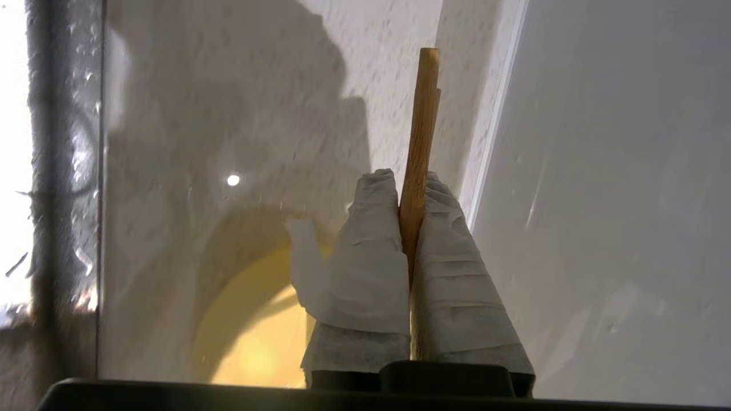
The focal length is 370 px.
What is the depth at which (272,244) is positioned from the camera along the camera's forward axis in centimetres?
19.3

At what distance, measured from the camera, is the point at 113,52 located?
13.2 centimetres

